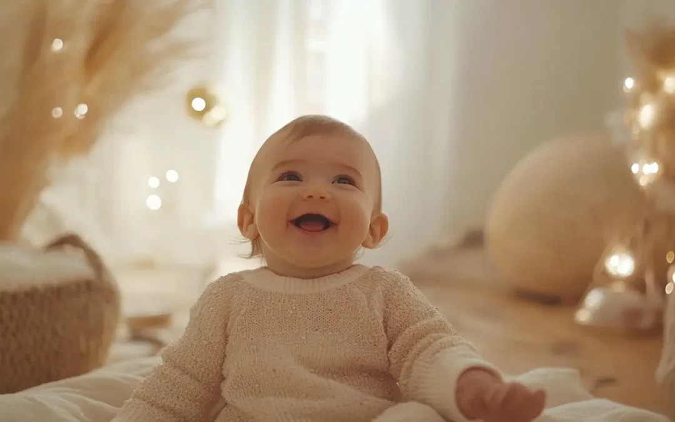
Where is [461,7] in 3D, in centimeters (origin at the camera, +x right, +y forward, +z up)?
(45, 243, 74)

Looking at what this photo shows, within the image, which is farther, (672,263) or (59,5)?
(672,263)

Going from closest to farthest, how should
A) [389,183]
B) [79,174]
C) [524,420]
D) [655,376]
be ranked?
[524,420] < [655,376] < [79,174] < [389,183]

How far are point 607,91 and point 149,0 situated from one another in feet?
5.79

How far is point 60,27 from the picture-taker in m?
1.27

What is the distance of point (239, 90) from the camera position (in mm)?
2057

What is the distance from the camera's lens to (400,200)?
2.28 meters

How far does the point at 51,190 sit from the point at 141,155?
1.00 feet

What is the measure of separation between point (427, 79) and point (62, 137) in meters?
1.31

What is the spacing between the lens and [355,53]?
210 centimetres

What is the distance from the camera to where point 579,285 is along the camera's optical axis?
1.85 meters

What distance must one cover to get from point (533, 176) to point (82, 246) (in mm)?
1286

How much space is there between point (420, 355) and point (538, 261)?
49.2 inches

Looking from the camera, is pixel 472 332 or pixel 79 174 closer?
pixel 472 332

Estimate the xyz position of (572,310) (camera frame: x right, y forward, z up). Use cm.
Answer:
(64, 182, -27)

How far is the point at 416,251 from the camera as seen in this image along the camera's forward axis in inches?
92.4

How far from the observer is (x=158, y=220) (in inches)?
81.0

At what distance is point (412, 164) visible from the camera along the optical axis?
2281 mm

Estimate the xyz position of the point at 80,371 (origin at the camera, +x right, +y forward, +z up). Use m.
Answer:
(-0.39, 1.01, -0.24)

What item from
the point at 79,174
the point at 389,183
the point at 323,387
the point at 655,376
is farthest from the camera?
the point at 389,183

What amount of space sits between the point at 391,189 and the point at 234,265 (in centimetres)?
59

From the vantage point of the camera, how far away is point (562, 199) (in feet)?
5.98

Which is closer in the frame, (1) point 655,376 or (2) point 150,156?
(1) point 655,376
